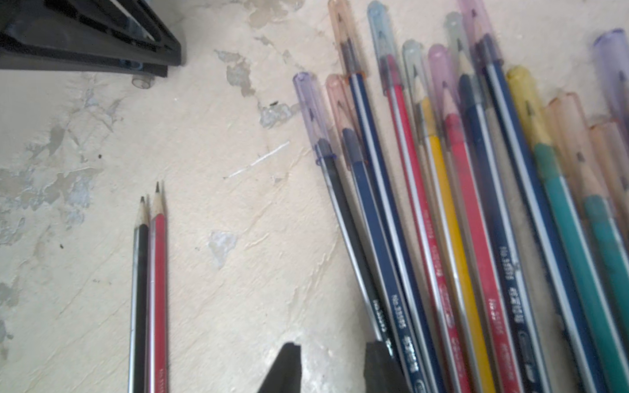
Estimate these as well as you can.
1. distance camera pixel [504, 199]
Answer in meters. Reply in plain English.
In camera coordinates, pixel [504, 199] has a depth of 0.111 meters.
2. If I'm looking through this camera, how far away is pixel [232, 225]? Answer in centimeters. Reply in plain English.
In camera coordinates, pixel [232, 225] has a depth of 15.6 centimeters.
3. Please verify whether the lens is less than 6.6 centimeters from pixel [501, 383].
no
